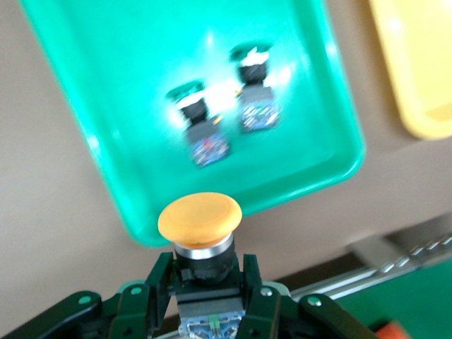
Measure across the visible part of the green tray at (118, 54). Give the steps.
Physical size ≈ 25.3 cm
Opposite edges: (81, 126), (333, 38)
Apparent size = √((333 - 81)² + (126 - 38)²) = 267 px
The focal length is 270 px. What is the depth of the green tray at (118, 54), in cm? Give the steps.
Depth = focal length × physical size / apparent size = 270 × 25.3 / 267 = 25.6 cm
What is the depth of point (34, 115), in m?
0.281
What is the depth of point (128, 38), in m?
0.269
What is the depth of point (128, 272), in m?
0.316
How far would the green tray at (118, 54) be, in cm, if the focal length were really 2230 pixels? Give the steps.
Depth = focal length × physical size / apparent size = 2230 × 25.3 / 267 = 211.3 cm
